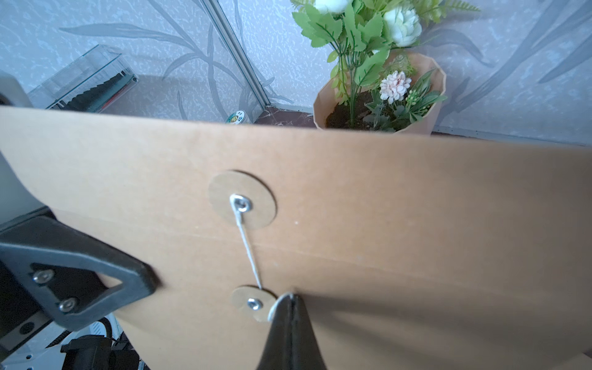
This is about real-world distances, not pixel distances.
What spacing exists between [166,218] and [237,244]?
1.23 inches

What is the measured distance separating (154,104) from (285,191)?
27.38 inches

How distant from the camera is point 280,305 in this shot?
0.09 m

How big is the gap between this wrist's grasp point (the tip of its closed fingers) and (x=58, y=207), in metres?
0.12

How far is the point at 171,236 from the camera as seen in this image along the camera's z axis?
8.8 cm

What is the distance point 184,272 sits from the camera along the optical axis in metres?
0.10

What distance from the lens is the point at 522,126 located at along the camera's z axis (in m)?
0.39

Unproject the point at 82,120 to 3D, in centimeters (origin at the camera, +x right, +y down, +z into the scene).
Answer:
(-7.1, -2.1, 7.1)

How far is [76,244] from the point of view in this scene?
10.6 cm

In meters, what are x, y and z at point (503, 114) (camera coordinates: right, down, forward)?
(0.408, -0.128, 0.395)

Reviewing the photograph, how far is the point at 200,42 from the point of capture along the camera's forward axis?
2.071ft

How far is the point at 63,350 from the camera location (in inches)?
13.65

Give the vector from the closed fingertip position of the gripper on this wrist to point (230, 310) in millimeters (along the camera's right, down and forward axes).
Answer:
(-30, 7, 8)

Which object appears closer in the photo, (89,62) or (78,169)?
(78,169)

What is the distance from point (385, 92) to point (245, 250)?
332 millimetres

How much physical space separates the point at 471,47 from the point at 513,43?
50mm

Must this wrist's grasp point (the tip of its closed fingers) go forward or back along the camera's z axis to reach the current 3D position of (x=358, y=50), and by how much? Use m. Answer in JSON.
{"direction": "forward", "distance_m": 0.204}

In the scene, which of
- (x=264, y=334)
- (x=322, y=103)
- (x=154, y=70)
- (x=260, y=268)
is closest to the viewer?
(x=260, y=268)

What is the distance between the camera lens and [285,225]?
0.07 m

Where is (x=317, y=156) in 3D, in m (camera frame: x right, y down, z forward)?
(0.007, -0.007, 0.054)

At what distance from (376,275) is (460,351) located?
45 mm

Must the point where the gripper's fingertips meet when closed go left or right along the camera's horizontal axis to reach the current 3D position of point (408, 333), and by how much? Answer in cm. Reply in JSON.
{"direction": "right", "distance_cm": 4.4}

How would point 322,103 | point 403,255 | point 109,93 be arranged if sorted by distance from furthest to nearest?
point 109,93 → point 322,103 → point 403,255

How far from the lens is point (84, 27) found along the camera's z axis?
18.10 inches

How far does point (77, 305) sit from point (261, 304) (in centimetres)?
11.9

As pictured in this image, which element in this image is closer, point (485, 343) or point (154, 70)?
point (485, 343)

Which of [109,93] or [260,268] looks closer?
[260,268]
